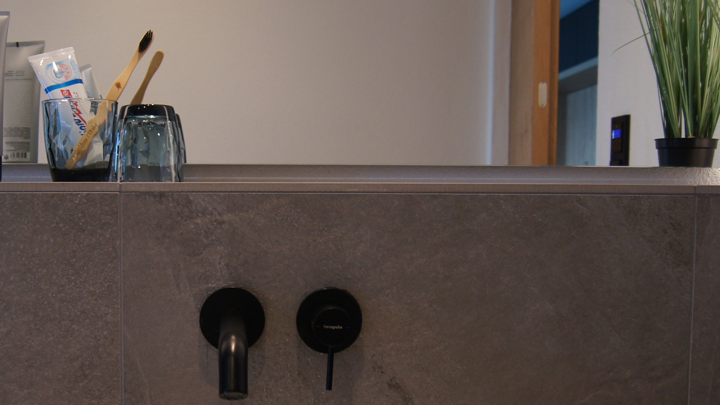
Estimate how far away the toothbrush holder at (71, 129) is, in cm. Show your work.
Edges: (79, 98), (79, 181)
True size ~ 9.0 cm
Size in the image = 181 - 98 = 83 px
Focal length ~ 1100 px
Depth = focal length * true size / size in the image = 1100 * 9.0 / 83 = 119.3 cm
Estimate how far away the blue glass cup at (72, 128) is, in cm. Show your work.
Edges: (79, 98), (79, 181)
True size ~ 9.0 cm
Size in the image = 181 - 98 = 83 px
Depth = focal length * true size / size in the image = 1100 * 9.0 / 83 = 119.3 cm
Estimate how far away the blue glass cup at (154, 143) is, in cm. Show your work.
Edges: (150, 104), (150, 181)
True size ~ 8.9 cm
Size in the image = 181 - 104 = 77 px
Depth = focal length * true size / size in the image = 1100 * 8.9 / 77 = 127.1 cm
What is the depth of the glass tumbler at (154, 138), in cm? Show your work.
Edges: (149, 104), (149, 181)
True size ~ 8.9 cm
Size in the image = 181 - 104 = 77 px
Depth = focal length * true size / size in the image = 1100 * 8.9 / 77 = 127.1 cm
